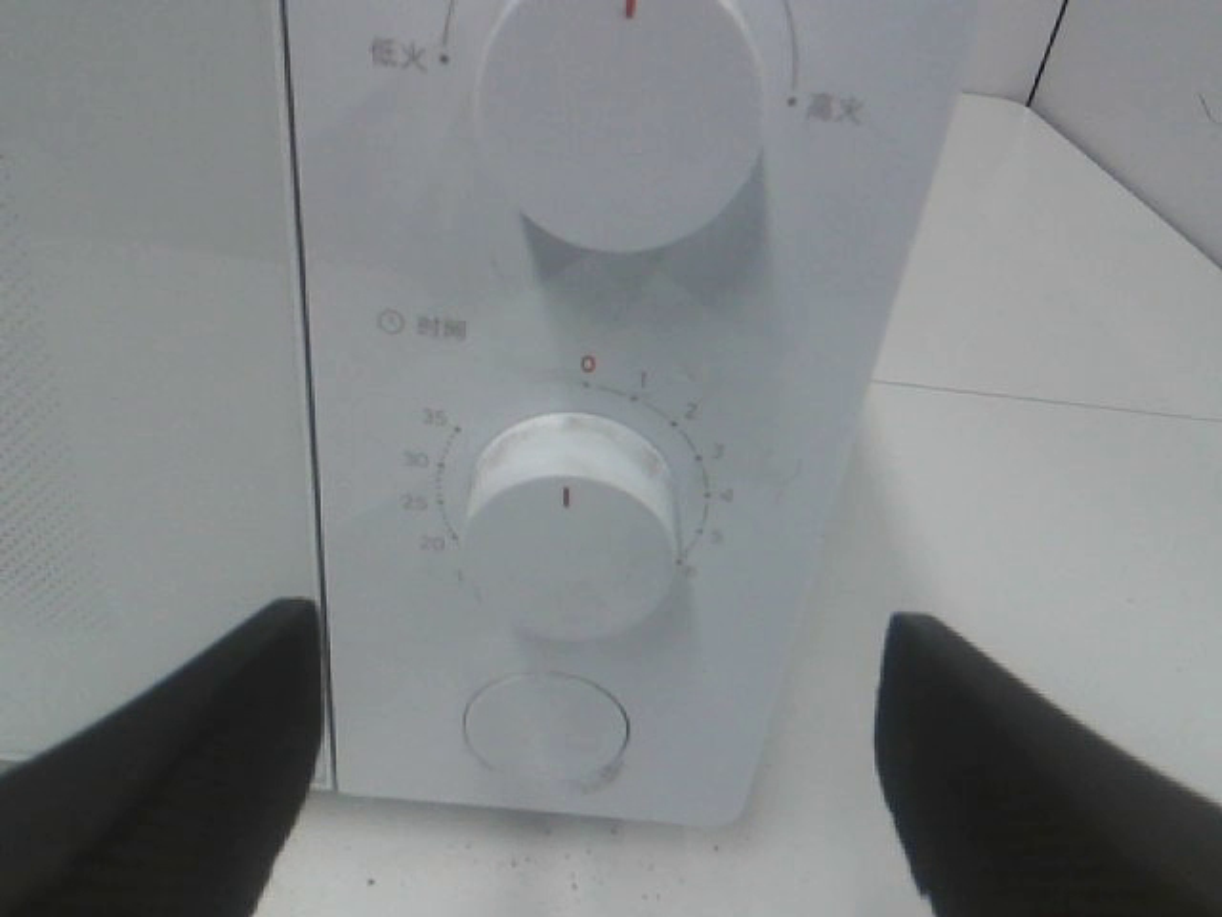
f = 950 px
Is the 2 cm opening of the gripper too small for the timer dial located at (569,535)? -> yes
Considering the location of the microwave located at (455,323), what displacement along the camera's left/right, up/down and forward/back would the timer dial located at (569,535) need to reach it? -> 1.8 cm to the left; 3.4 cm up; 0.4 cm back
